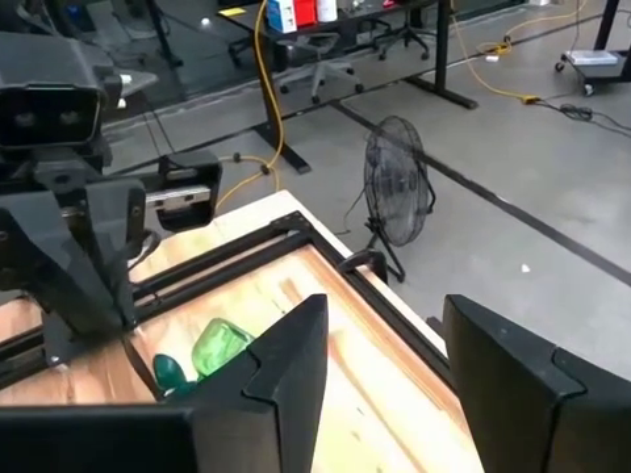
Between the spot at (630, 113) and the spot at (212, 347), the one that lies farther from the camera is the spot at (630, 113).
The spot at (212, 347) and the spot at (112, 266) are 0.4 m apart.
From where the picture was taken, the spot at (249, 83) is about 3.9 m away.
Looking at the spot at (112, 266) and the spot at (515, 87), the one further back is the spot at (515, 87).
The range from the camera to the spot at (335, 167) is 2.6 m.
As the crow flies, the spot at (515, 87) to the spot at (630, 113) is 0.8 m.
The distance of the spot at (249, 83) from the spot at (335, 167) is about 1.7 m.
